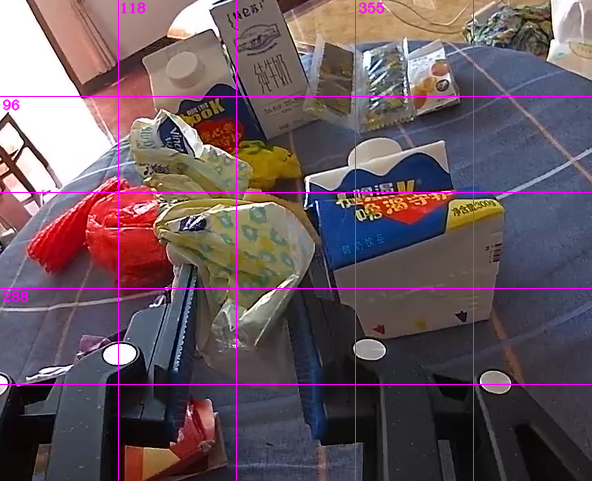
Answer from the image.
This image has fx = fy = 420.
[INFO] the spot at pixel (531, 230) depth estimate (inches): 8.2
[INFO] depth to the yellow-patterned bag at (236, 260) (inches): 4.3
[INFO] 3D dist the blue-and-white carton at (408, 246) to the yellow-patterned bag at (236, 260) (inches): 2.8
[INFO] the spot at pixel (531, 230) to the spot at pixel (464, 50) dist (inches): 8.8
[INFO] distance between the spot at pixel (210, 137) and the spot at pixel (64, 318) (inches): 7.7
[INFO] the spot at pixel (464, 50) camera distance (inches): 13.8
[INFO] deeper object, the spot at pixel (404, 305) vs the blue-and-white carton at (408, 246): spot at pixel (404, 305)
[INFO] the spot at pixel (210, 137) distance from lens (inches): 14.0
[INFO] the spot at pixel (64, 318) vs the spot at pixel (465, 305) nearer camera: spot at pixel (465, 305)
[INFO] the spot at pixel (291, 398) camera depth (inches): 7.8
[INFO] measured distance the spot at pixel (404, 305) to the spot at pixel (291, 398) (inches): 2.8
